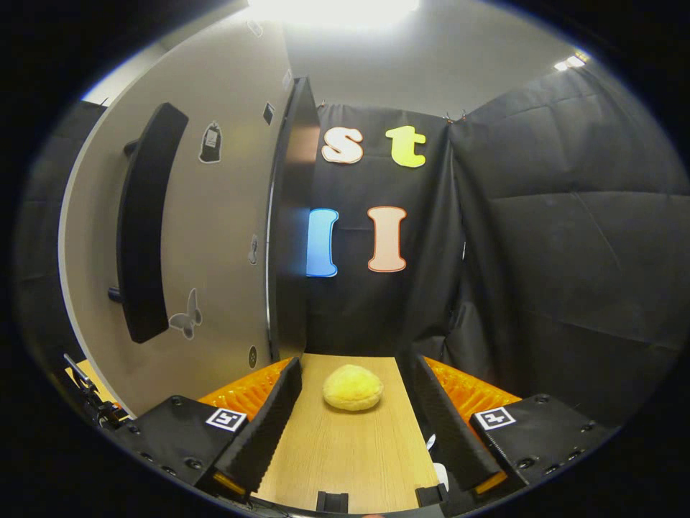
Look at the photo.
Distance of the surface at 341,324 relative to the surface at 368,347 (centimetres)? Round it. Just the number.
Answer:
17
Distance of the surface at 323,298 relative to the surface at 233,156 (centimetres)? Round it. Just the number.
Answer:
76
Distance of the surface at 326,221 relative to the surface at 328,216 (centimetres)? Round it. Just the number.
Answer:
3
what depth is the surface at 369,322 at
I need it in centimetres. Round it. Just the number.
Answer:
93
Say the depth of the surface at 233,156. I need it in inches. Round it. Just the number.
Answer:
9
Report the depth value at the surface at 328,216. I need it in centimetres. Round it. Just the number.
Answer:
87
